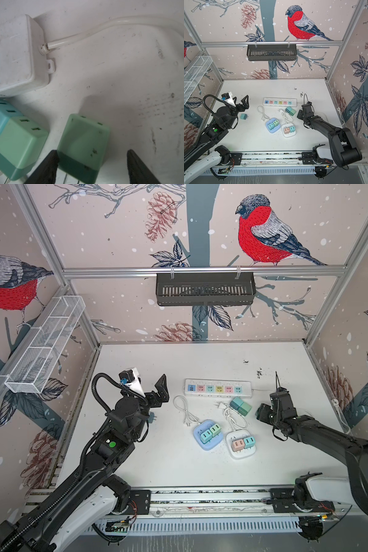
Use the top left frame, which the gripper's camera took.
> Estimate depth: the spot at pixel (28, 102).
14.6 cm.
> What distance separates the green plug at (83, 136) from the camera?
10.3 cm.
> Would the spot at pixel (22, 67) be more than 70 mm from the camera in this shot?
Yes.
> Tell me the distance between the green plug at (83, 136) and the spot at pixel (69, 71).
7.3 cm.
